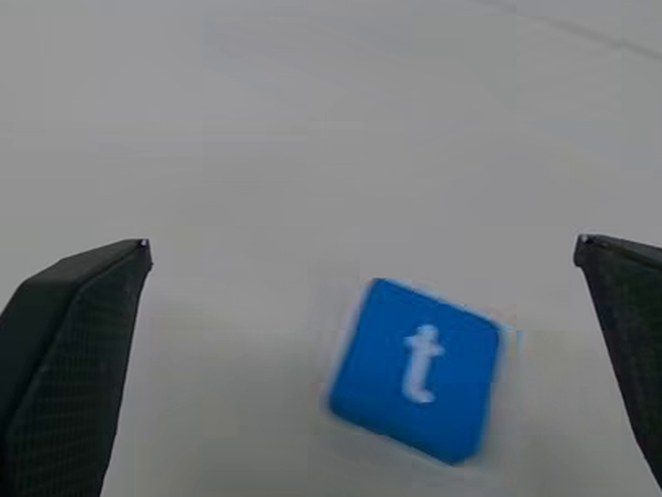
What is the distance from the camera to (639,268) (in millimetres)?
88

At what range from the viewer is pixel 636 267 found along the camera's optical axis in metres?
0.089

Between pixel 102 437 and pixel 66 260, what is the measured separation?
24 millimetres

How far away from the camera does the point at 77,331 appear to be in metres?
0.072

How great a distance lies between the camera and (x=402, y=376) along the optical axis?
132 millimetres

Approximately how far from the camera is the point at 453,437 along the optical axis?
0.408ft

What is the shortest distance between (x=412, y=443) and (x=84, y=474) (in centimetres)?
6.8

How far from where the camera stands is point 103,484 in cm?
8.3

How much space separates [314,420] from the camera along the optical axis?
13.5cm

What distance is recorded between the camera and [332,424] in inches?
5.34

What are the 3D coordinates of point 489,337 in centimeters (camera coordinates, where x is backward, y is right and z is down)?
(-13.7, 3.3, 1.8)

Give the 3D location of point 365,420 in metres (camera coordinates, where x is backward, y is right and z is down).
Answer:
(-0.129, 0.007, 0.033)

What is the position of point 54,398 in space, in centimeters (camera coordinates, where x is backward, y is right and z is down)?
(-6.6, -2.8, 1.5)

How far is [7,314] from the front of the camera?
7.0 cm
